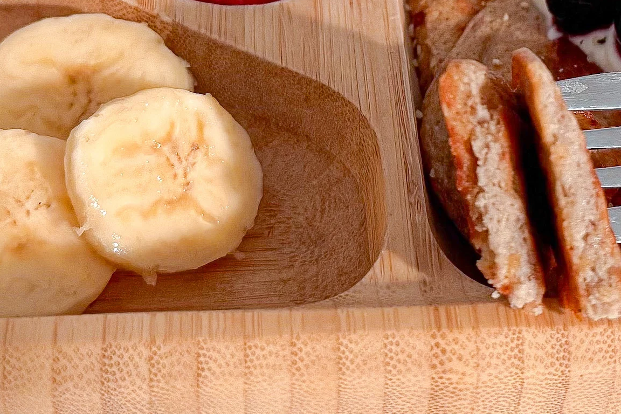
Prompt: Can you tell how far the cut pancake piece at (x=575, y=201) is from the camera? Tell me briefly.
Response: About 21.0 centimeters from the camera.

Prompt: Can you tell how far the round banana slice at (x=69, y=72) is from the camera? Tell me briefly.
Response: About 25.2 centimeters from the camera.

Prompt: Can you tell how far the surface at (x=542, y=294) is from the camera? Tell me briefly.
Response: About 21.2 centimeters from the camera.

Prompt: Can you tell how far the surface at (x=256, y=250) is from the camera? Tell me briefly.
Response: About 25.0 centimeters from the camera.

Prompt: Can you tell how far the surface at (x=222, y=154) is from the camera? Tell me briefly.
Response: About 24.4 centimeters from the camera.

